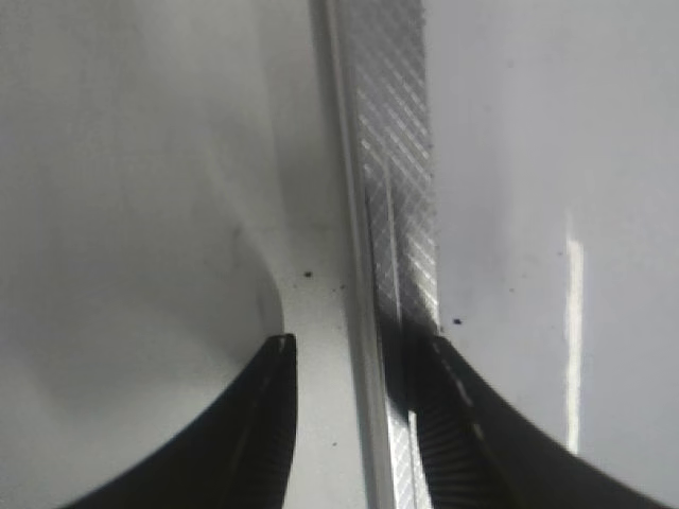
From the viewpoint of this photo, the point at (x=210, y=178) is 4.2 inches away.
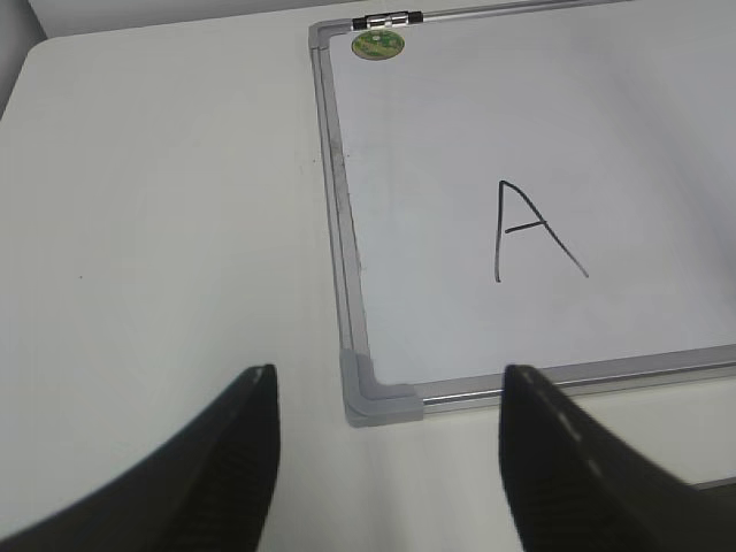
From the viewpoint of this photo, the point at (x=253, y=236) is 17.5 inches away.
